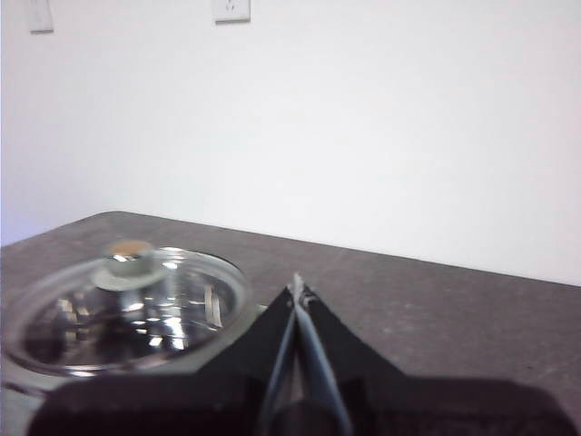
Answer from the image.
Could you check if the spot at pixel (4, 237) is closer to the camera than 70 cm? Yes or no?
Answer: No
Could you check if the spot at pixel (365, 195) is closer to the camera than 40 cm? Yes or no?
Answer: No
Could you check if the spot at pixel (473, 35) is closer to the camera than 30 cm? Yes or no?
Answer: No
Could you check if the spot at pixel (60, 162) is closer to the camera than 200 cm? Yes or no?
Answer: Yes
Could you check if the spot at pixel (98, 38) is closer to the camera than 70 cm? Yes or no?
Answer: No
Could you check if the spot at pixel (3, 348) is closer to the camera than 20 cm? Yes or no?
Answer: No
